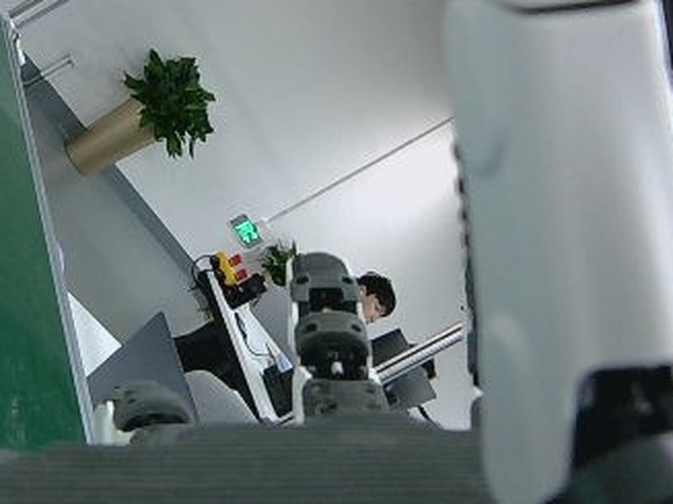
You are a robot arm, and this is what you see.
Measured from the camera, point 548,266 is 8cm away.
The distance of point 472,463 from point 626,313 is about 3cm.
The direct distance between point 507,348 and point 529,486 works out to 1cm.
